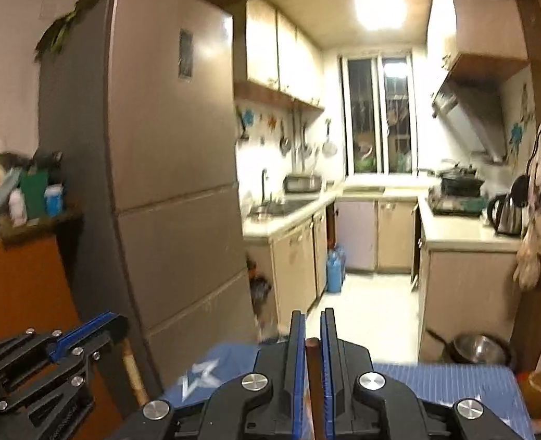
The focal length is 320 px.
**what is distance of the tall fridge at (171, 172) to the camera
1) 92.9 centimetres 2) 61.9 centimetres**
1)

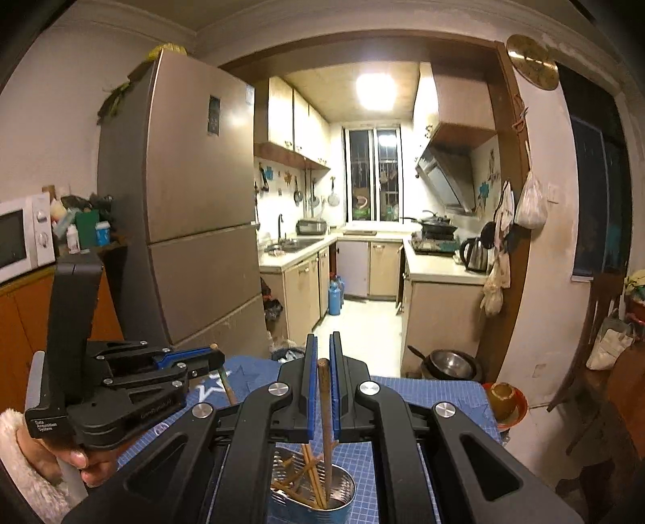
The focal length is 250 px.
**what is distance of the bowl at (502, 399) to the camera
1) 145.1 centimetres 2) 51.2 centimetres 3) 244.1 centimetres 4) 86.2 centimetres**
4)

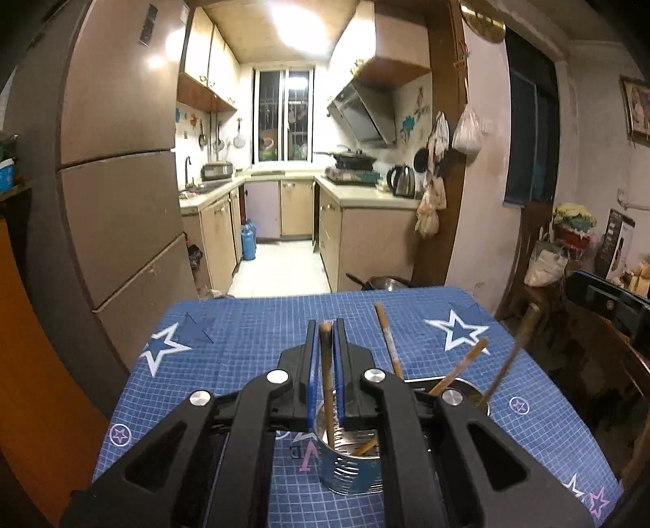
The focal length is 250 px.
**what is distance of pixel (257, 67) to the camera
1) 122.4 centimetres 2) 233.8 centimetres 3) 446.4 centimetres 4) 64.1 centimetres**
2)

